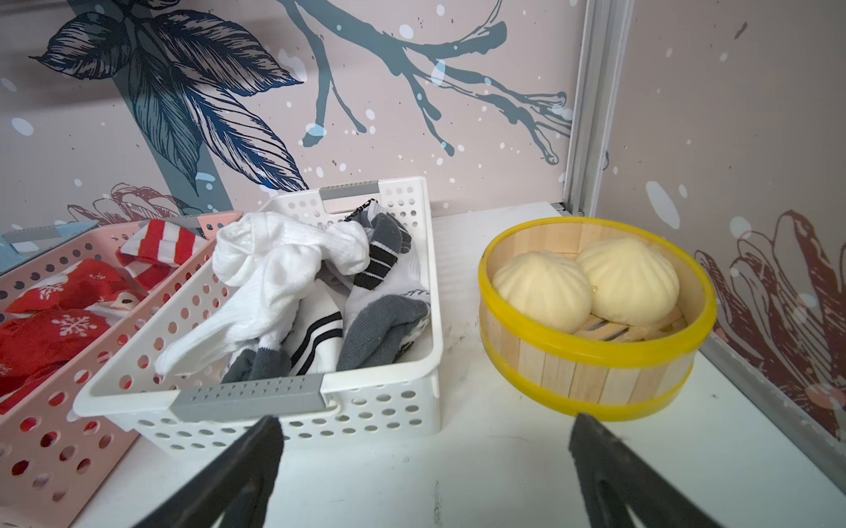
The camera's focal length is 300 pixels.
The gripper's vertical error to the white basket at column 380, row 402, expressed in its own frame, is 62 mm down.
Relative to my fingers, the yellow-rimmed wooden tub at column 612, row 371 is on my right.
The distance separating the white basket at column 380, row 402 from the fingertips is 91 mm.
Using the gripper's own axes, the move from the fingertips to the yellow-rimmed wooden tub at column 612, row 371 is 111 mm to the right, 46 mm down and 69 mm forward.
